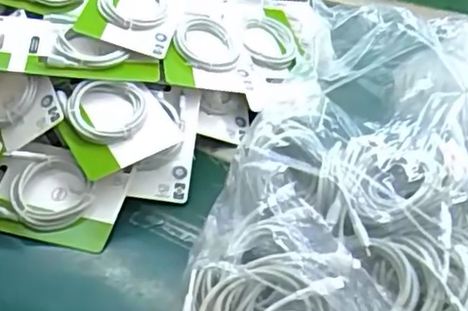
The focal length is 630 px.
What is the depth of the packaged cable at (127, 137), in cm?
63.1
